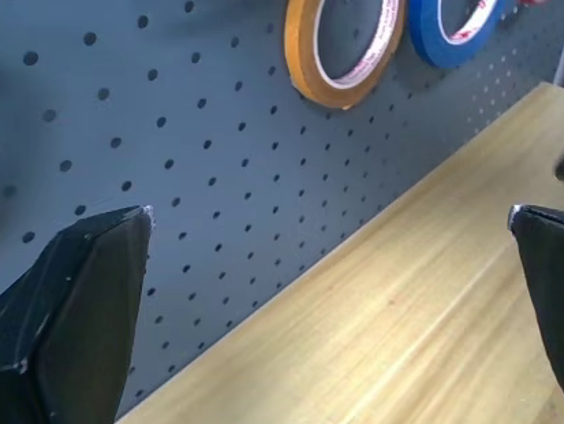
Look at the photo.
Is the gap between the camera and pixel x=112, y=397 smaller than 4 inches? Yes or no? yes
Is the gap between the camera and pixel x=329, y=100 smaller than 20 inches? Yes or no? yes
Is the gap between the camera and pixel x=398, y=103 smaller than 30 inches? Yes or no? yes
